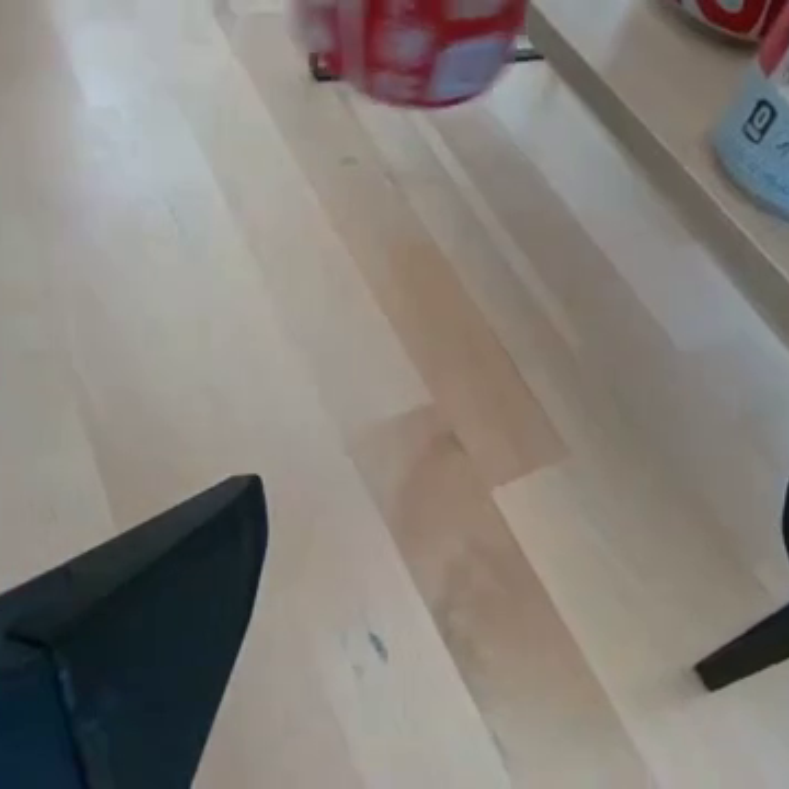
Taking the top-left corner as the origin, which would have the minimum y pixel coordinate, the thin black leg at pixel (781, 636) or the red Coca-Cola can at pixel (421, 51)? the red Coca-Cola can
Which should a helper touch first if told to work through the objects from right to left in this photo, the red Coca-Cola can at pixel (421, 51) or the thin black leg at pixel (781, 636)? the thin black leg
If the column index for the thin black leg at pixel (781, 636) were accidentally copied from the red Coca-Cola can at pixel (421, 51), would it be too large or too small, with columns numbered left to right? too small
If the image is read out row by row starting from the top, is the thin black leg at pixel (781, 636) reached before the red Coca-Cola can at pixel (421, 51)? no
